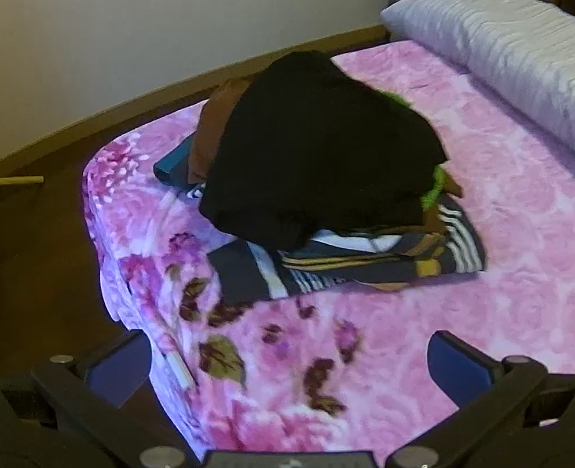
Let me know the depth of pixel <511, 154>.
about 0.627 m
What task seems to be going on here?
The gripper seems to be handling or tidying a pile of clothes.
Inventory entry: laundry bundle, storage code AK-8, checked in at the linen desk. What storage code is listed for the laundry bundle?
The storage code is AK-8.
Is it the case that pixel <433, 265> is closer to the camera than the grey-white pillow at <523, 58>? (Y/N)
Y
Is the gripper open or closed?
It is open.
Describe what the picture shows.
A pile of clothes with a black piece on top lies on a pink floral bed, with a pale pillow nearby and a dark gripper in front.
